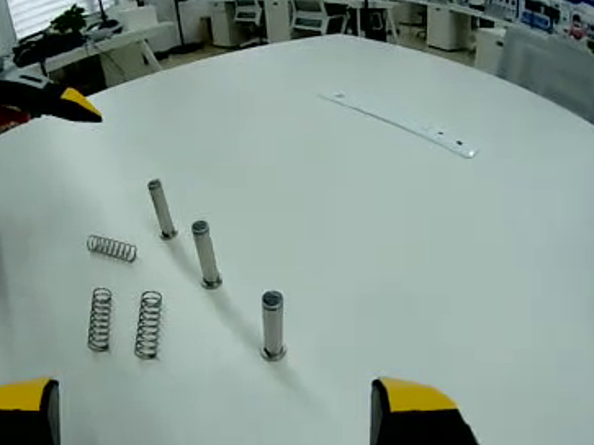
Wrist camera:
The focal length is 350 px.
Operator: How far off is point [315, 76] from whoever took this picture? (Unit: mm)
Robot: Point [315, 76] sits about 709 millimeters away.
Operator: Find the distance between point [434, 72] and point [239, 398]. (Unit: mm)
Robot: About 868 millimeters.
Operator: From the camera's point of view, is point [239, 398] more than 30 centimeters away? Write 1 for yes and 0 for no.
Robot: 0
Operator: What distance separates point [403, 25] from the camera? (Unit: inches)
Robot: It's roughly 224 inches from the lens.
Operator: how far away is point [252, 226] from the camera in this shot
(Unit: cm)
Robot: That's 32 centimeters.
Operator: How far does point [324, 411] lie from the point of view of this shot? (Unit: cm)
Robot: Roughly 19 centimeters.
